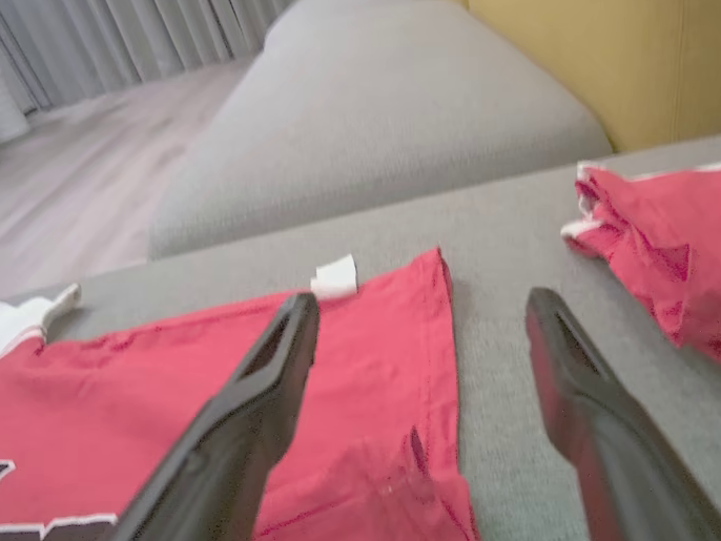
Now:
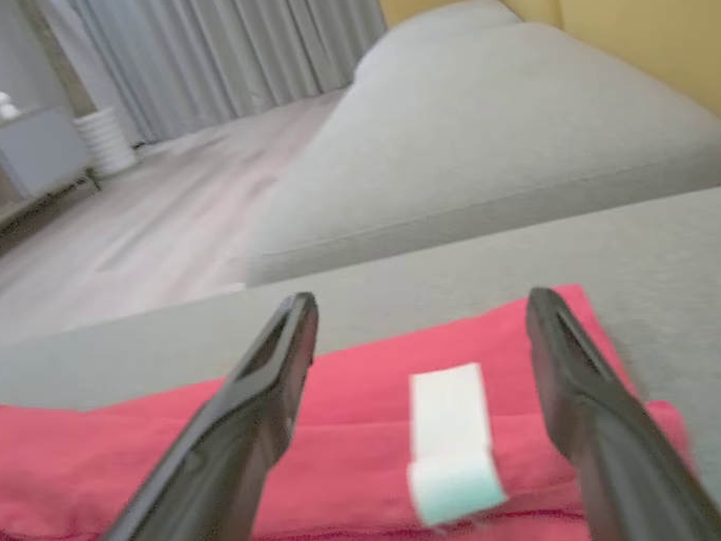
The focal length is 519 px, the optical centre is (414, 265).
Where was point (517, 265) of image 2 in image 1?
[385, 236]
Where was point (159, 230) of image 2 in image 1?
[58, 203]
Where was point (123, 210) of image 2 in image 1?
[17, 182]
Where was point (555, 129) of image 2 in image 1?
[440, 111]
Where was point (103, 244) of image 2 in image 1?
out of view
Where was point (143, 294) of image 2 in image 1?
[44, 271]
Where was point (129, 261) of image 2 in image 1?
[27, 236]
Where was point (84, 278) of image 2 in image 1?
out of view
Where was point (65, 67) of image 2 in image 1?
out of view
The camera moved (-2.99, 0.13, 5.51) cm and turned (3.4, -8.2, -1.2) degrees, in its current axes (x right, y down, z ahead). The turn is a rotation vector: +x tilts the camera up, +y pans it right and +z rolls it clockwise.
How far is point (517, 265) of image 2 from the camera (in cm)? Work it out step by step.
In image 1: (385, 236)
Lens distortion: small
Without the rotation = (385, 236) rotated by (-3.4, 8.2, 1.2) degrees = (460, 267)
Disparity in x = 460 − 517 = -57 px
Pixels from centre = 460 − 414 = 46 px
Depth = (focal length × move right − pixels from centre × move ahead) ÷ disparity = (519 × (-2.99) − 46 × 5.51) ÷ (-57) = (-1551.81 − 253.46) ÷ (-57) = -1805.27 ÷ (-57) = 31.7 cm
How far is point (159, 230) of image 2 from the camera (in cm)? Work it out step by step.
In image 1: (58, 203)
Lens distortion: small
Without the rotation = (58, 203) rotated by (-3.4, 8.2, 1.2) degrees = (161, 232)
Disparity in x = 161 − 159 = 2 px, too small to triangulate
Depth ≈ 189.4 cm
